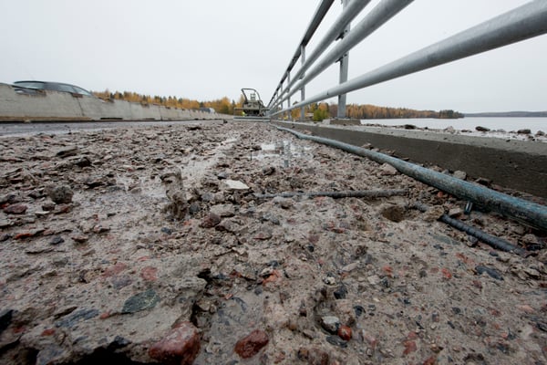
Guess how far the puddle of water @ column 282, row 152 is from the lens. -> 79.7 inches, roughly.
